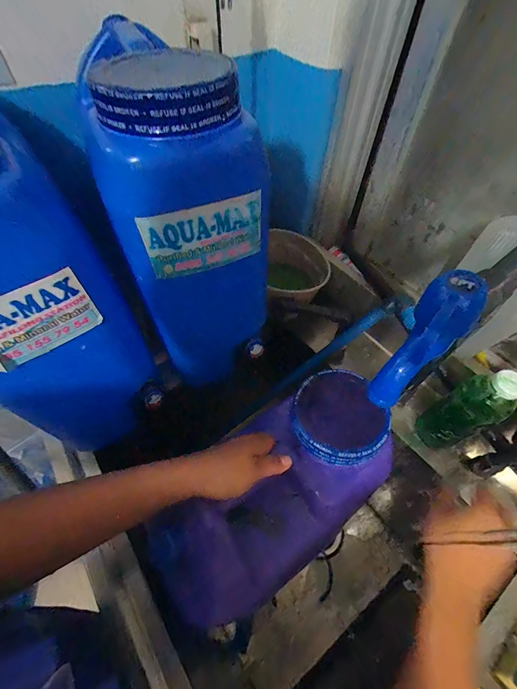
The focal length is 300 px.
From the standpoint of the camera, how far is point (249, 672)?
0.598 metres

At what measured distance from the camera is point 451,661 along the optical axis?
26.4cm

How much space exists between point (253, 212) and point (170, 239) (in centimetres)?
8.8

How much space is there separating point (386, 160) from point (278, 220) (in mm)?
230

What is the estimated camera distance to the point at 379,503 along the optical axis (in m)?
0.751

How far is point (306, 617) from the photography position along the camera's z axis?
0.643m

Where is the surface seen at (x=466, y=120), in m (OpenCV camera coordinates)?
(0.309, -0.332, 0.449)

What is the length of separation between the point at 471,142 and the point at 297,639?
962 mm

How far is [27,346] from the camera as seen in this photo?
277 mm

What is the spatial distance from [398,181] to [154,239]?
19.46 inches

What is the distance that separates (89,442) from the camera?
471 mm

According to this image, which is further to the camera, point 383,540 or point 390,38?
point 383,540

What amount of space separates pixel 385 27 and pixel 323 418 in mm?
566

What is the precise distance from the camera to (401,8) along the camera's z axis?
1.423 feet

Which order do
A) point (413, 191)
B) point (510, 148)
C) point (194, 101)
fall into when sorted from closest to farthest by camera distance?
point (194, 101) < point (510, 148) < point (413, 191)

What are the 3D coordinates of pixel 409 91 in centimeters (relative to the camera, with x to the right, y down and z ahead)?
(23.7, -39.8, 47.4)

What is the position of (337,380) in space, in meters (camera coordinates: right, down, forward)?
(0.102, 0.047, 0.391)

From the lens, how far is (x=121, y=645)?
12.92 inches

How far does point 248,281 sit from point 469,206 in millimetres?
402

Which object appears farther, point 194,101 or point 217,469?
point 217,469

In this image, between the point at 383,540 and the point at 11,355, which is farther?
the point at 383,540

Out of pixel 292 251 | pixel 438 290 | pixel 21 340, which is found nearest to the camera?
pixel 438 290

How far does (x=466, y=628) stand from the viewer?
28.0cm
